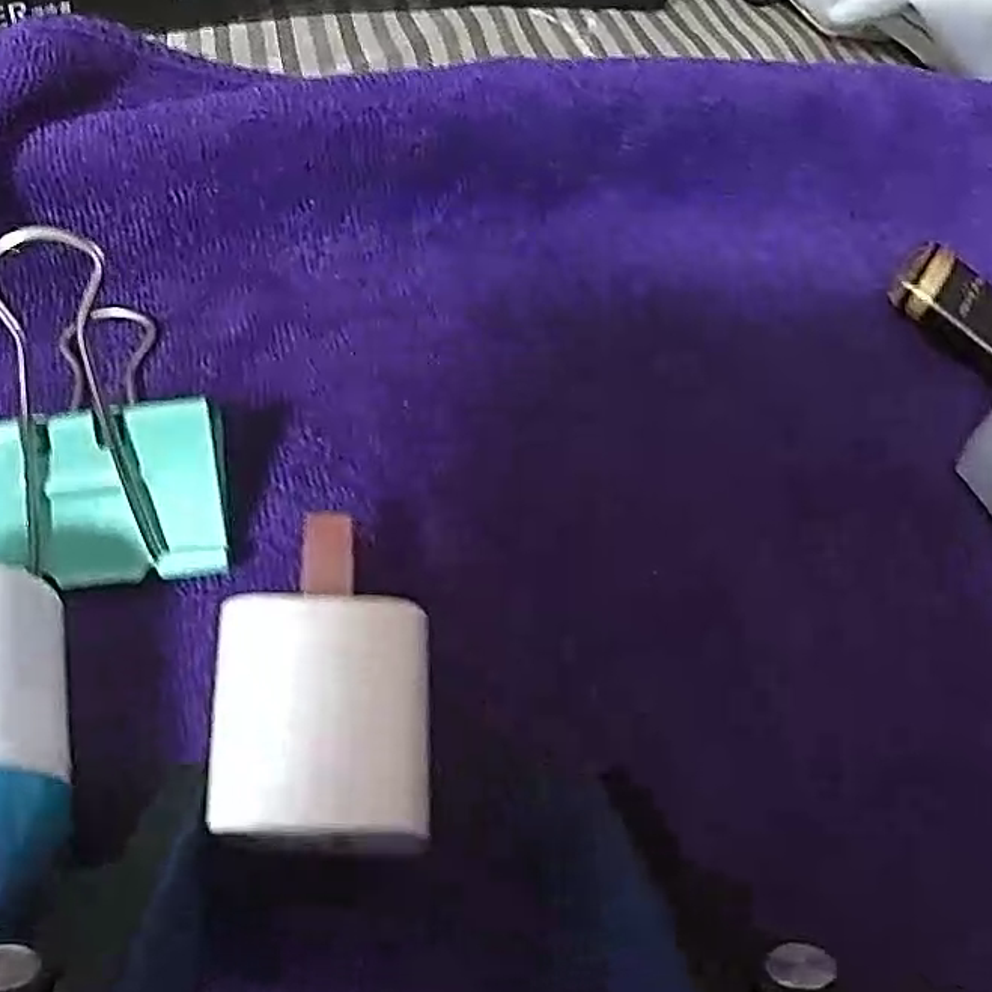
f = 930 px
Turning the picture 90 degrees clockwise into portrait, which half would hold the green clip, the top or bottom?
a: bottom
b: top

b: top

Suppose the picture is rotated 270 degrees clockwise. Is the white plug then in the top or bottom half?
a: top
b: bottom

b: bottom

Which way, left or right, should the view swing so the shot moves off the white plug and onto the green clip?
a: left
b: right

a: left

